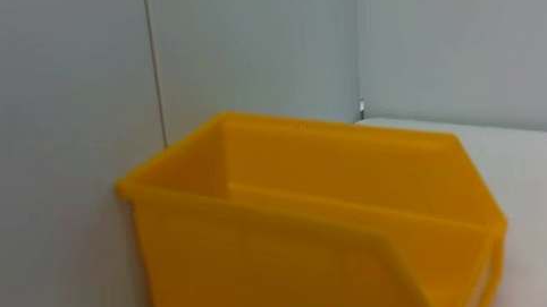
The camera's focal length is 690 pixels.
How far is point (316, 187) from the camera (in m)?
0.514
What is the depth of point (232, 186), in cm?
55.3
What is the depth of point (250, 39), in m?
0.592
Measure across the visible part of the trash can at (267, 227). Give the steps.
Physical size ≈ 25.4 cm
Edges: (118, 195), (501, 278)
Size in pixels = √((501 - 118)² + (278 - 195)²) = 392 px
